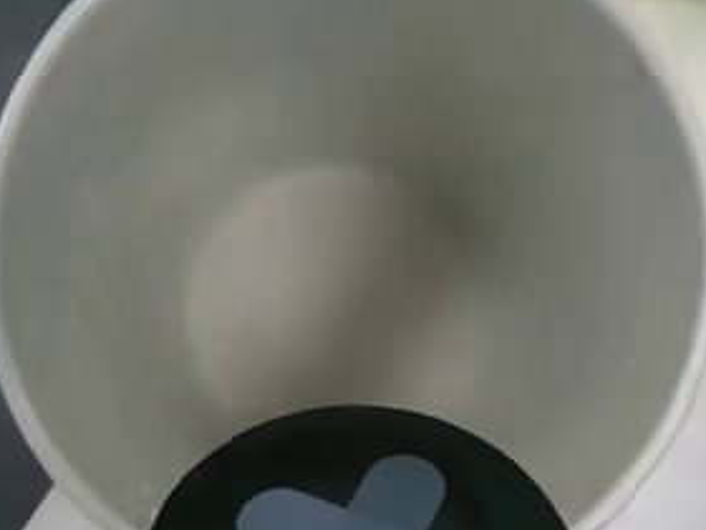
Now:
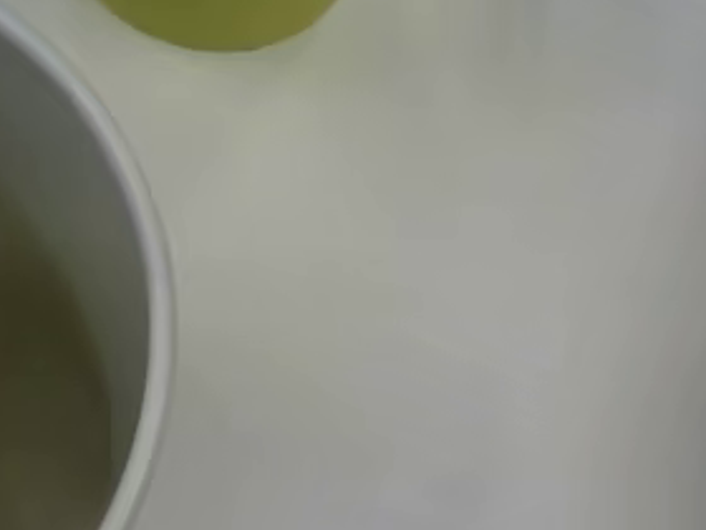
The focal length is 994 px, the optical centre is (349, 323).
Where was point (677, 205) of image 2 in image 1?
out of view
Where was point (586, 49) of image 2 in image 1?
out of view
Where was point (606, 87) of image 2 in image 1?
out of view
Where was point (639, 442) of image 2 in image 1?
out of view
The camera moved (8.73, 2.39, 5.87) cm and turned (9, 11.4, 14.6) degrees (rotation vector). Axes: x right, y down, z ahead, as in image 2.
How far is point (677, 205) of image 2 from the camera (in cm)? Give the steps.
Same point in image 1: out of view, so can't triangulate
Depth by eye ≈ 53.6 cm
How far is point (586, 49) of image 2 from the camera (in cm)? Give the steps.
Same point in image 1: out of view, so can't triangulate
Depth by eye ≈ 55.3 cm
